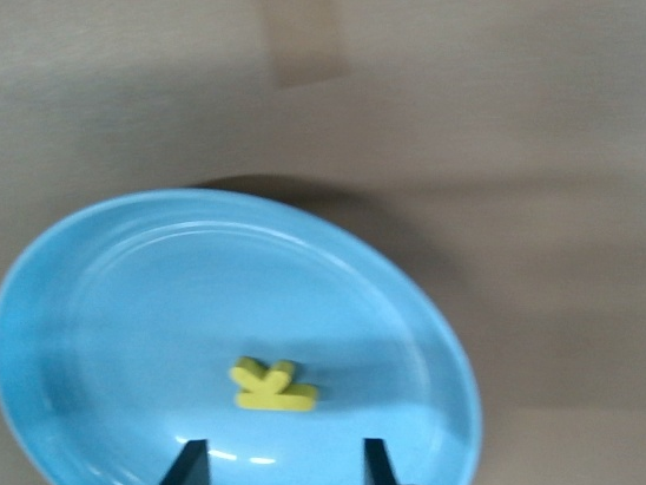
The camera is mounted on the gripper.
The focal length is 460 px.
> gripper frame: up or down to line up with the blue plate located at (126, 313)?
up
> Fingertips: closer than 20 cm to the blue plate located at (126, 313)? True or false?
true
